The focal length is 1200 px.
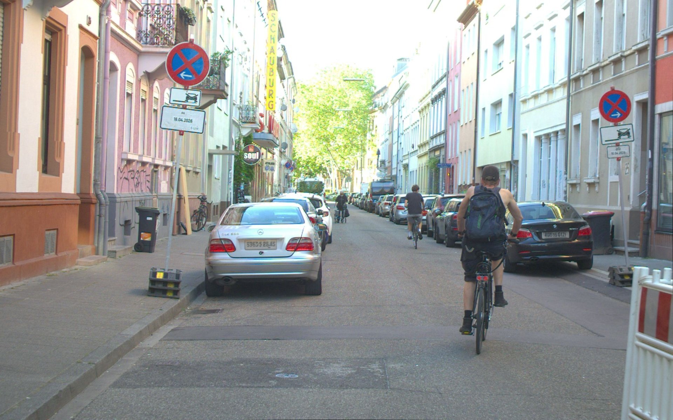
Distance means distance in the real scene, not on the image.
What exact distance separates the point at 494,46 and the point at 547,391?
49960mm

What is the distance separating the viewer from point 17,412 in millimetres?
7757

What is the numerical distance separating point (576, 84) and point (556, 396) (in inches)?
1225

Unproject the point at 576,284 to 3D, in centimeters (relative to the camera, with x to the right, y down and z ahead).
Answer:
(447, 145, 2217)

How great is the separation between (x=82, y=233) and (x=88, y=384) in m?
10.8

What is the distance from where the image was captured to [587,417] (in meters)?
8.40

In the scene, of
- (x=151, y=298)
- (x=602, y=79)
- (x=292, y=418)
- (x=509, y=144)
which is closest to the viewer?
(x=292, y=418)

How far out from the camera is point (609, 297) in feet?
64.5

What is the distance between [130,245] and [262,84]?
4290 cm

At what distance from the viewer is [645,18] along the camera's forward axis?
1197 inches

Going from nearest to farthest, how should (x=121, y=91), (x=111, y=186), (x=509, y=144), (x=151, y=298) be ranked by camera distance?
1. (x=151, y=298)
2. (x=111, y=186)
3. (x=121, y=91)
4. (x=509, y=144)

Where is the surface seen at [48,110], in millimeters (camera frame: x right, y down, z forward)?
(-4118, -1368, 17299)

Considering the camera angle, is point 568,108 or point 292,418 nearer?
point 292,418

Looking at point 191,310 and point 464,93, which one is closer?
point 191,310

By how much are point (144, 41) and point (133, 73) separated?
0.99 m

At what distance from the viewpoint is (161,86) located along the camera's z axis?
93.3 ft

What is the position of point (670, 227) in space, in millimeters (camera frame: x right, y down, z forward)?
(7816, 509, 27891)

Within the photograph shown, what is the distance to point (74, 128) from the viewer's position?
19100 mm

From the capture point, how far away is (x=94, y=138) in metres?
21.5

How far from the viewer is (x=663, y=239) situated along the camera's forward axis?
2807 centimetres

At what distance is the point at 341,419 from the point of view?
8.07m

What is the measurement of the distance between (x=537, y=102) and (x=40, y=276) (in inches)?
1252

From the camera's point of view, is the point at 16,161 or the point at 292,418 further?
the point at 16,161
